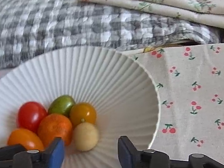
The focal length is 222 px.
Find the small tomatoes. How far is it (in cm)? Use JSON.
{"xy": [31, 116], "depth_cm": 23.0}
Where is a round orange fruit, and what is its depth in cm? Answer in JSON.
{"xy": [55, 128], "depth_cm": 21.6}
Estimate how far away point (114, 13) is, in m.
0.339
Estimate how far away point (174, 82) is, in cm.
26.0
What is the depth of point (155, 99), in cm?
20.2
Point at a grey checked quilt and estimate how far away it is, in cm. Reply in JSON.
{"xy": [37, 25], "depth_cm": 36.7}
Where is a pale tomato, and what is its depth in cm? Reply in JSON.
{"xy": [85, 136], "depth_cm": 20.7}
